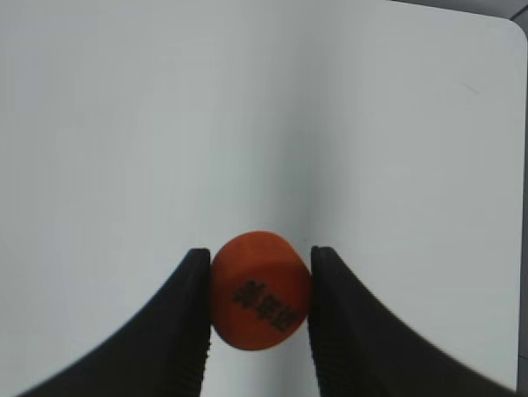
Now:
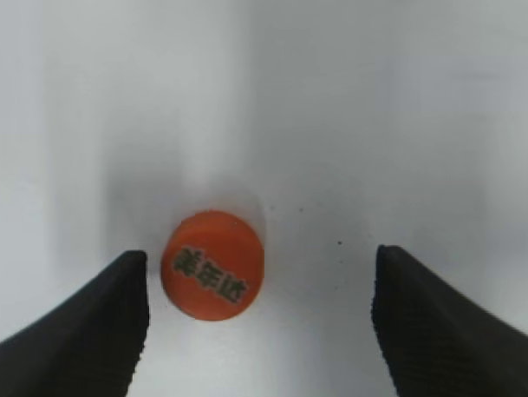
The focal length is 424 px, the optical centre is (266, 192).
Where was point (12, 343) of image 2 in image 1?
on the gripper
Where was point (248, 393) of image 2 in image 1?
[246, 362]
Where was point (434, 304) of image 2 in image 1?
on the gripper
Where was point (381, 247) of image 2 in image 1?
on the gripper
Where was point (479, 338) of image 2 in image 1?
on the gripper
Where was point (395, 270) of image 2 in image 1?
on the gripper
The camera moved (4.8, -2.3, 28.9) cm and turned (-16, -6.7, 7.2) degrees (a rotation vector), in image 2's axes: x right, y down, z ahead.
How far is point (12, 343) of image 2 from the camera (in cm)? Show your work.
Match in image 1: it moves with the camera, so can't triangulate
Estimated depth: about 7.5 cm
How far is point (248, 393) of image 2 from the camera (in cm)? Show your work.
Match in image 1: (246, 362)
Lens distortion: small
Without the rotation = (246, 362) rotated by (16, 6.7, -7.2) degrees = (308, 234)
Disparity in y = 234 - 393 = -159 px
Pixels from centre = 234 - 192 = 42 px
Depth = (focal length * move down - pixels from centre * move ahead) / disparity = (424 * (-2.3) - 42 * 28.9) / (-159) = (-975.2 - 1213.8) / (-159) = -2189 / (-159) = 13.8 cm
